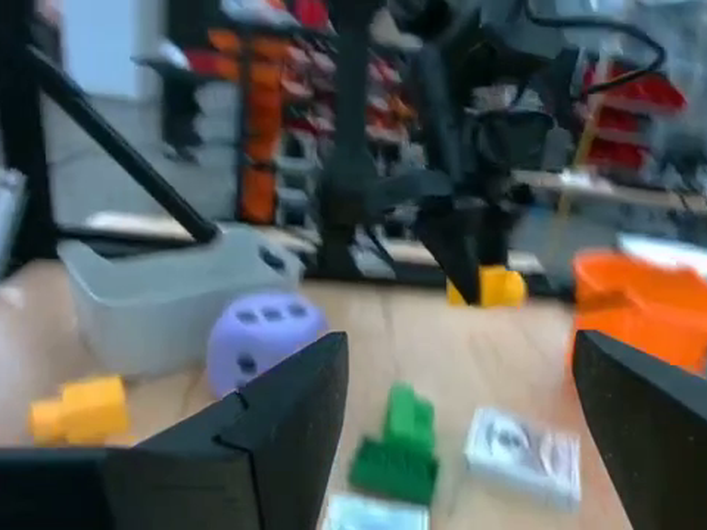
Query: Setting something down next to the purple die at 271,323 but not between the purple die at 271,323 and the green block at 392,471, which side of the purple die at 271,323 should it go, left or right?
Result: left
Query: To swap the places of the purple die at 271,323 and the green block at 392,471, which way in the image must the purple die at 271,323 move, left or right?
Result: right
